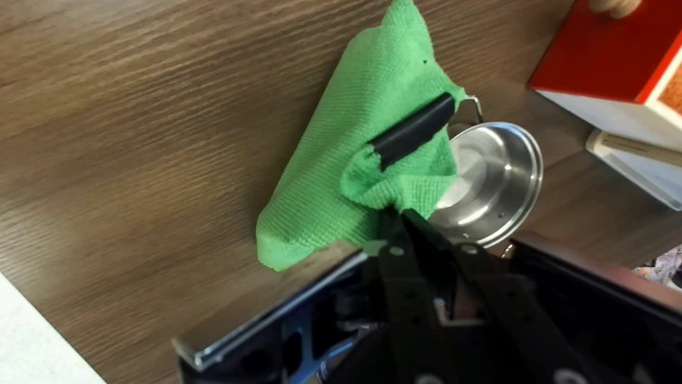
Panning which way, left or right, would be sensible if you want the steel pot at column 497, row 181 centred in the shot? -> right
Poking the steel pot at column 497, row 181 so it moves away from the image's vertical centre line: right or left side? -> left
